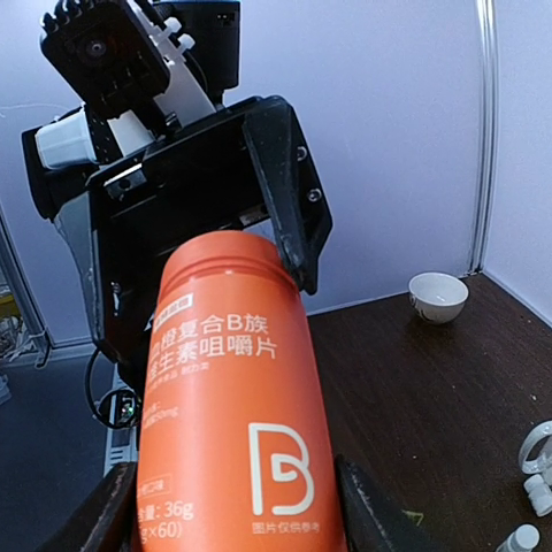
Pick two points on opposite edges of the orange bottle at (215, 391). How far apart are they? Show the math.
Real size ≈ 4.5 cm
Opposite edges: (146, 391), (320, 391)
Size in pixels = 320 − 146 = 174 px
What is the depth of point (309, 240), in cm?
15.5
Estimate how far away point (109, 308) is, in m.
0.138
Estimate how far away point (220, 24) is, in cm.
19.7
